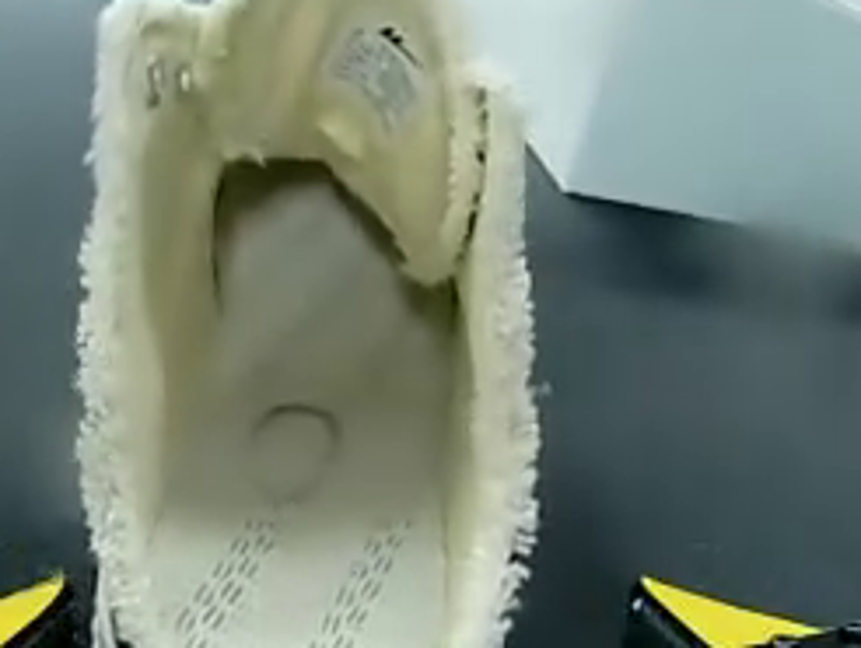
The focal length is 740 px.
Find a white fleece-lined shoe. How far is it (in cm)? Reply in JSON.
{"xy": [306, 443], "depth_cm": 17.5}
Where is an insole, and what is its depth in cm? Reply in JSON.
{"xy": [299, 537], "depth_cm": 15.2}
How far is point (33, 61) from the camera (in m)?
0.373
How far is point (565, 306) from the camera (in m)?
0.269
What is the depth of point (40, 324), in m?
0.203
